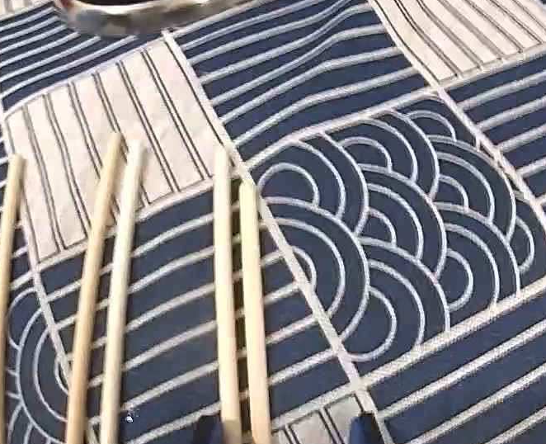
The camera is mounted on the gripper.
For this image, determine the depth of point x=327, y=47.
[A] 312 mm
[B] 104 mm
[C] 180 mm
[C] 180 mm

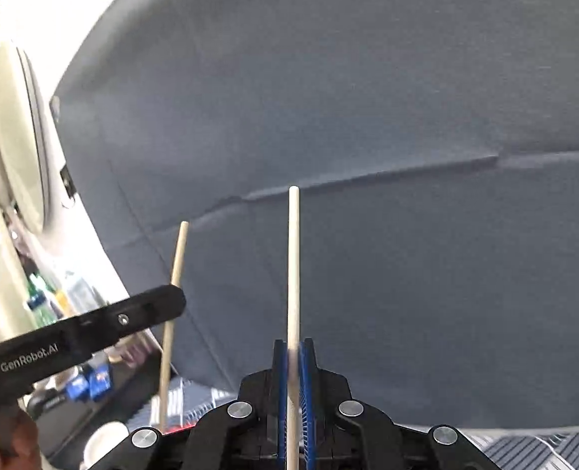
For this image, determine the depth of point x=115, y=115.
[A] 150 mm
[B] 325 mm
[B] 325 mm

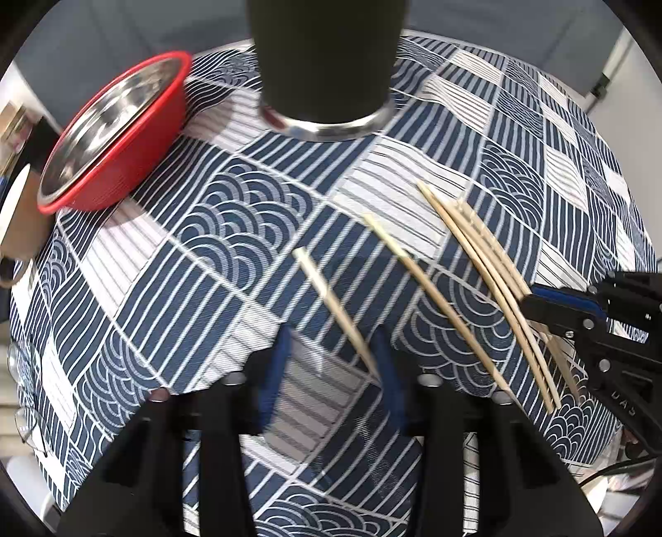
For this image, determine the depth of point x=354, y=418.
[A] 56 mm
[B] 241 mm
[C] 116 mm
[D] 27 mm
[C] 116 mm

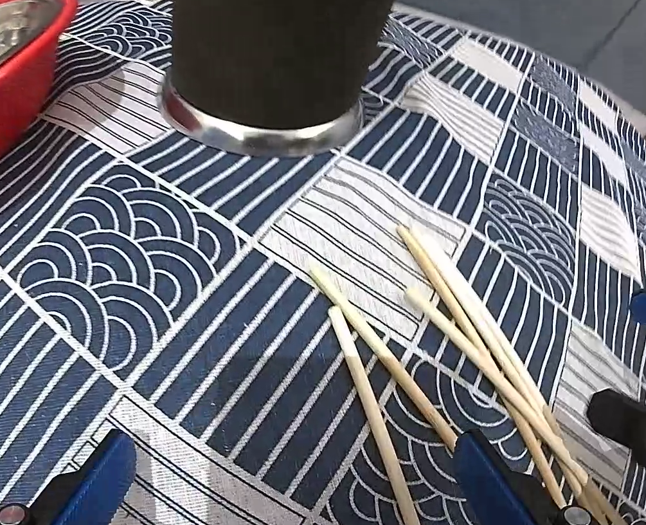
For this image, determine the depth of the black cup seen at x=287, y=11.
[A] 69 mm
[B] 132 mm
[B] 132 mm

